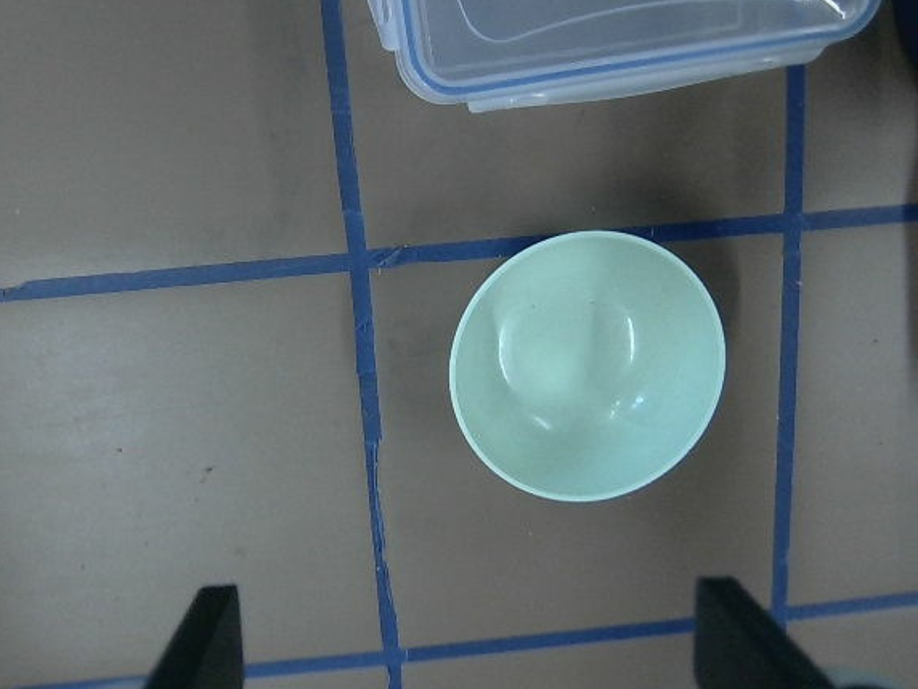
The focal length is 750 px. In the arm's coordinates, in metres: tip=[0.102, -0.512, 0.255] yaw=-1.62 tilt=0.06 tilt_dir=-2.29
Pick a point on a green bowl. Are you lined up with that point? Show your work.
Green bowl: at (588, 352)
Where the gripper would land: (407, 364)
Error right in the image ~ 0.101 m
Error up in the image ~ 0.005 m
Image right, in the arm's axes = (cos(yaw), sin(yaw)) = (cos(-1.62), sin(-1.62)) = (-0.049, -0.999)
Image up, in the arm's axes = (-sin(yaw), cos(yaw)) = (0.999, -0.049)
Move = error right * image right + error up * image up = 0.101 * (-0.049, -0.999) + 0.005 * (0.999, -0.049) = (0.000, -0.101) m
New position = tip + move = (0.102, -0.512) + (0.000, -0.101) = (0.102, -0.613) m
Distance to move = sqrt(0.000**2 + (-0.101)**2) = 0.101 m
Lined up (within 0.02 m)? 0.101 >= 0.02, so no
